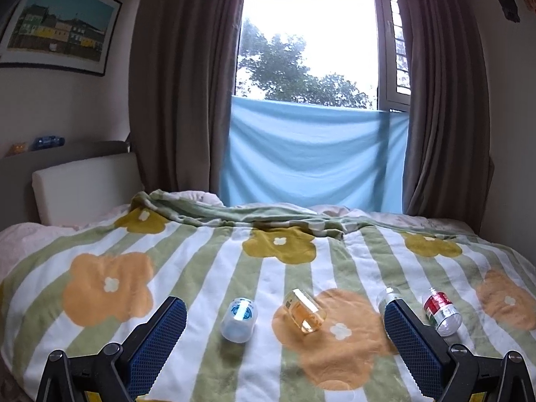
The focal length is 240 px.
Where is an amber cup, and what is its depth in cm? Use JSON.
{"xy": [306, 315], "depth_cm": 43.9}
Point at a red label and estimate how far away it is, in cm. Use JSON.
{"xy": [437, 300], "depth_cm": 43.3}
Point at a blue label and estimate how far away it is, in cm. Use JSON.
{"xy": [239, 319], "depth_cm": 38.8}
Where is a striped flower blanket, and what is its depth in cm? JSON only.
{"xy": [286, 399], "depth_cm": 29.2}
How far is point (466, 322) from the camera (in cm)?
40.8
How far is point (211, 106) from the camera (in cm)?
101.7
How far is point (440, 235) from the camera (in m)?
0.897
